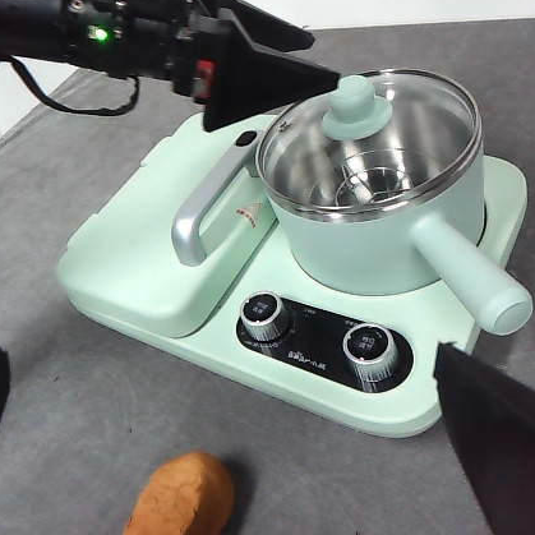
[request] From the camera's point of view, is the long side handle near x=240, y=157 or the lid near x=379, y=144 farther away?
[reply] The long side handle, by depth.
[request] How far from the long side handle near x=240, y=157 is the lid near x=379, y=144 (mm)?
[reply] Approximately 120 mm.
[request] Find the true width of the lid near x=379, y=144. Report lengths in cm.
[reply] My estimate is 9.5 cm.
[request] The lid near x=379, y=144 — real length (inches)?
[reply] It comes to about 6.0 in.
